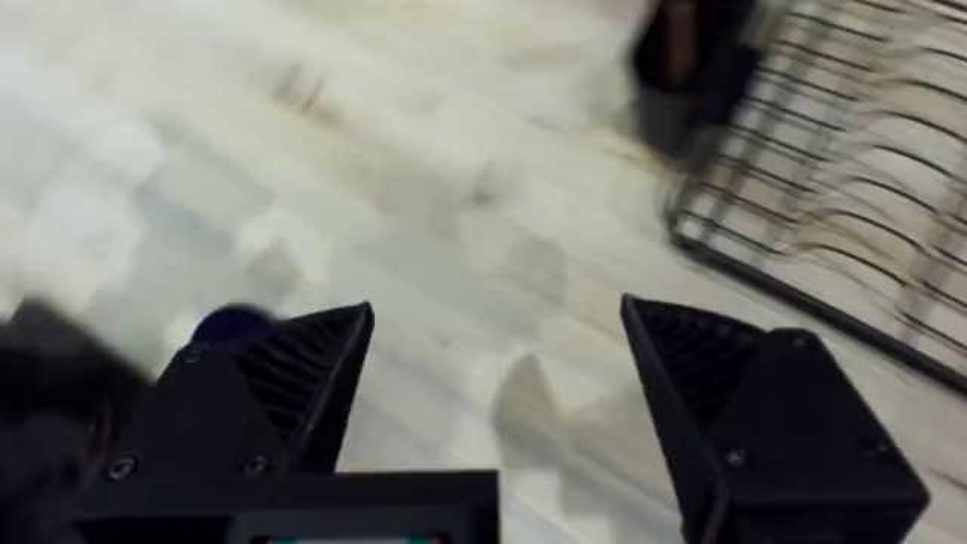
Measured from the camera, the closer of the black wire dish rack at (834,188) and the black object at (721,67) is the black object.
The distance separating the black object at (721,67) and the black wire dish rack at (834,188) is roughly 0.15 m.
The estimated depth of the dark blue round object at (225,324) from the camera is 0.39 m.
